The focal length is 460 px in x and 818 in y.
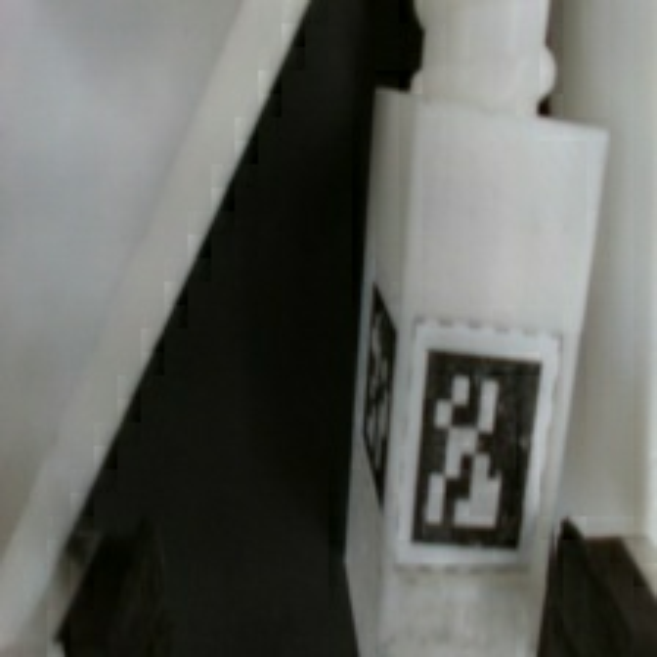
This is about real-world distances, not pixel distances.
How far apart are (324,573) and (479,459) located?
4.5cm

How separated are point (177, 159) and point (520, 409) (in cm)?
6.7

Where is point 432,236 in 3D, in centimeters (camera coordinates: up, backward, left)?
(0.8, -7.4, -1.6)

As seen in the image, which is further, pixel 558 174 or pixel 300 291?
pixel 300 291

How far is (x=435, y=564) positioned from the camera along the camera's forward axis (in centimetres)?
8.2

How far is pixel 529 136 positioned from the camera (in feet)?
0.239

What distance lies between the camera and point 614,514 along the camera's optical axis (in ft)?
0.310

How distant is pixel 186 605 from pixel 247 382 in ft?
0.109

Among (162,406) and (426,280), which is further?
(162,406)

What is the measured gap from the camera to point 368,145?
3.71 inches

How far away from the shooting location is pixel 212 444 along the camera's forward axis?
100 millimetres

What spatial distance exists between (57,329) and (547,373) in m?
0.090

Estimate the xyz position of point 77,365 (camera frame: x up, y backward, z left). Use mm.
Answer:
(-5, -91, 50)

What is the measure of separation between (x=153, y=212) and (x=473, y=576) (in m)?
0.070

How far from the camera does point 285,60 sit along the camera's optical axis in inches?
3.49

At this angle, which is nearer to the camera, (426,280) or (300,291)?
(426,280)

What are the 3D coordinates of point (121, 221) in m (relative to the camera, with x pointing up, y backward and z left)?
(0.011, -0.088, 0.040)

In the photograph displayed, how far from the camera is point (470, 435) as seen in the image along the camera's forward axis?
0.079m

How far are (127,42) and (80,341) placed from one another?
0.110 feet

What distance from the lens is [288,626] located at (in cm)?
11.0

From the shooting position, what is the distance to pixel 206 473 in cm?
10.1
